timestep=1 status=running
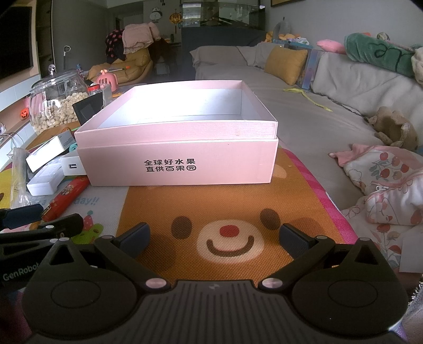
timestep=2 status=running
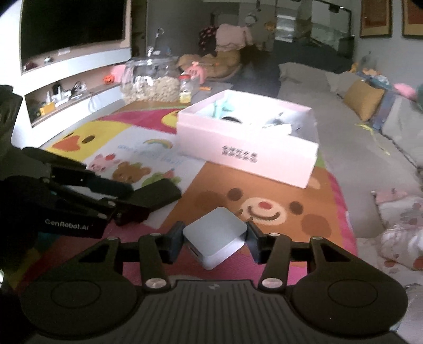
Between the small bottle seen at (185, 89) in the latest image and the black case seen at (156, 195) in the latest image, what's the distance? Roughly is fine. 831mm.
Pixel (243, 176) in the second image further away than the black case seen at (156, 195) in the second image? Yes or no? Yes.
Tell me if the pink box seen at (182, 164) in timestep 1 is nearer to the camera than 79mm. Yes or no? No.
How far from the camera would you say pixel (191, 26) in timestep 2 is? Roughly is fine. 2942mm.
